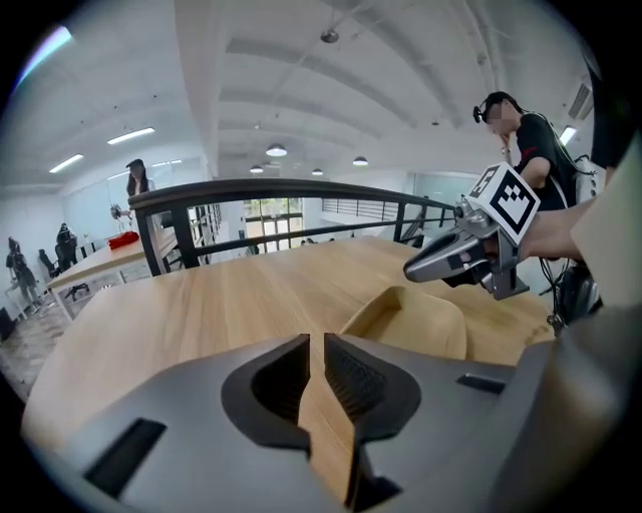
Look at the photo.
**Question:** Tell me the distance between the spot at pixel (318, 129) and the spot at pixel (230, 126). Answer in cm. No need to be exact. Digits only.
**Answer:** 291

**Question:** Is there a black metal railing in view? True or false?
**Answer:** true

